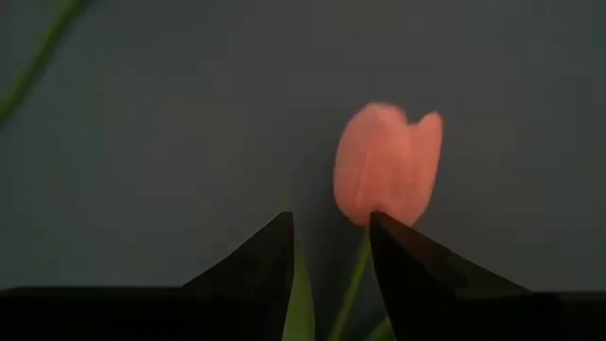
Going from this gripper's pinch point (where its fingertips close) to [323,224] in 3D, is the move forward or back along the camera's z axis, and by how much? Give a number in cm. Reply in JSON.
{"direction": "forward", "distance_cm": 2.3}

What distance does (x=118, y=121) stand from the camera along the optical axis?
15.6 centimetres

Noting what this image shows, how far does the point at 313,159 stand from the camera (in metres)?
0.14

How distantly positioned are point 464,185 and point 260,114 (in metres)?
0.10

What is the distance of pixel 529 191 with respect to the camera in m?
0.12

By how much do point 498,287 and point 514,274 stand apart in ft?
0.25

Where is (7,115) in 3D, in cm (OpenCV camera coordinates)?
(-16.3, -3.1, 16.6)

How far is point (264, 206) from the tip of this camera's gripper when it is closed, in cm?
4.0

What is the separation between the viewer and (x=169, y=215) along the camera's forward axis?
0.14m

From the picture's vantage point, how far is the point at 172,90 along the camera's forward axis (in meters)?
0.16

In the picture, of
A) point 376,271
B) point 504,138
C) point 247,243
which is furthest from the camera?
point 504,138

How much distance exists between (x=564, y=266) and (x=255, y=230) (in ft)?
0.41

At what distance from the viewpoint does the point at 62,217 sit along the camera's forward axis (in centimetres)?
14.9

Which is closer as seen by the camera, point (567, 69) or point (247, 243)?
point (247, 243)

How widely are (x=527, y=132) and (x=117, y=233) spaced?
189mm

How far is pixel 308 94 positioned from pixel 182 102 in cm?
6.4

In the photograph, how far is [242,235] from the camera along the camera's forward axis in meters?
0.14

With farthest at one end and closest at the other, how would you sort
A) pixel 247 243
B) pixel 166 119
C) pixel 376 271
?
1. pixel 166 119
2. pixel 376 271
3. pixel 247 243

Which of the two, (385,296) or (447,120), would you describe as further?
(447,120)

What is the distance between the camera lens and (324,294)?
4.97 inches

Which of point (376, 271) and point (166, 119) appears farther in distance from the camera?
point (166, 119)

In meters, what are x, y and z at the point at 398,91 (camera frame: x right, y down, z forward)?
(0.043, -0.037, 0.141)

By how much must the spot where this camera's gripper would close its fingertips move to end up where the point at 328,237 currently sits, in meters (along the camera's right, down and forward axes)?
(-0.001, 0.009, 0.022)

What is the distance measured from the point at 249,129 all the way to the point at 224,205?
3.7cm

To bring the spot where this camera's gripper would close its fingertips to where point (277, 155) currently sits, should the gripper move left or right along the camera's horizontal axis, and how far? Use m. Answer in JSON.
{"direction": "left", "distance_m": 0.023}

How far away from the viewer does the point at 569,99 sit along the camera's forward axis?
131 mm

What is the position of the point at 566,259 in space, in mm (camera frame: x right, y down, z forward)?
(101, 34, 118)
